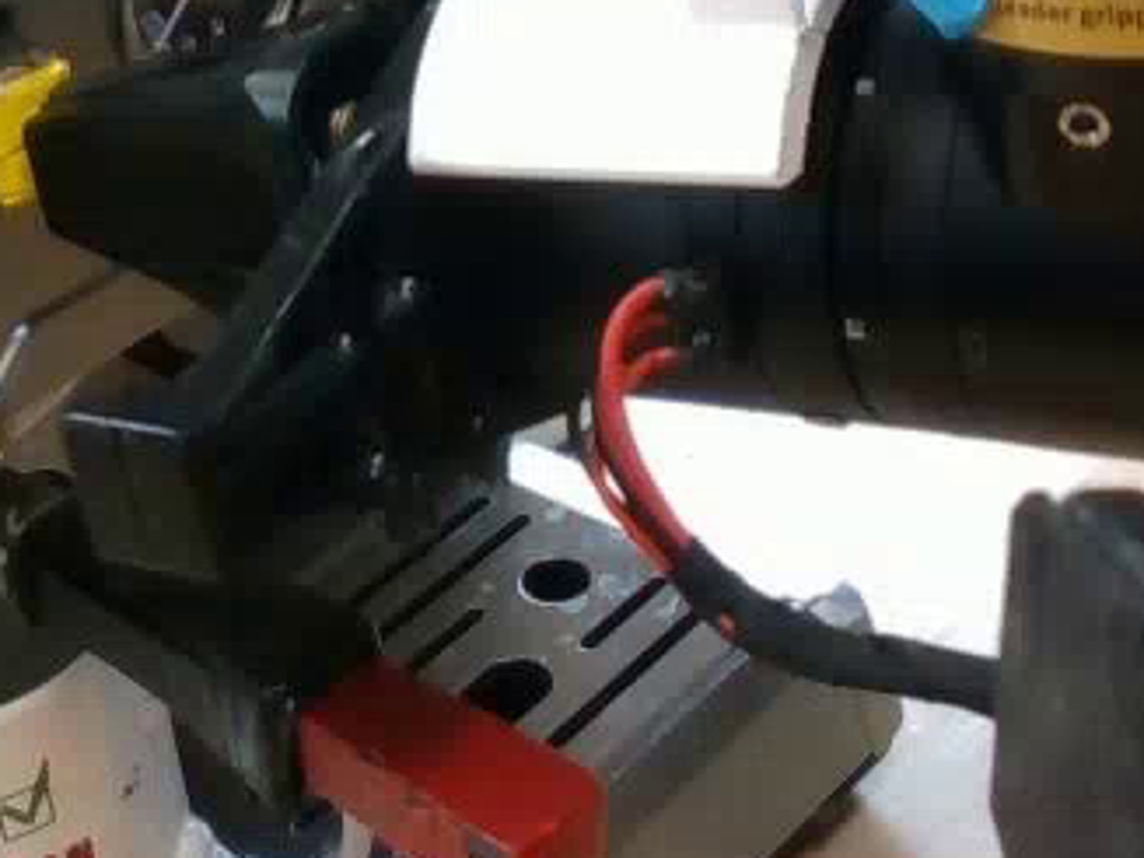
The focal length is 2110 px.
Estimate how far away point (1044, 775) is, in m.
0.112
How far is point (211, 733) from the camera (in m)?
0.342
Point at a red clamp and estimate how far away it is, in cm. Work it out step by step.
Pixel: (456, 789)
Edge pixels: (406, 856), (501, 722)
Size in pixels = √((501 − 406)² + (856 − 722)²) = 164 px
Physical size ≈ 2.4 cm
Distance from the camera = focal length × physical size / size in pixels = 2110 × 2.4 / 164 = 30.9 cm
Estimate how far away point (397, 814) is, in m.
0.314
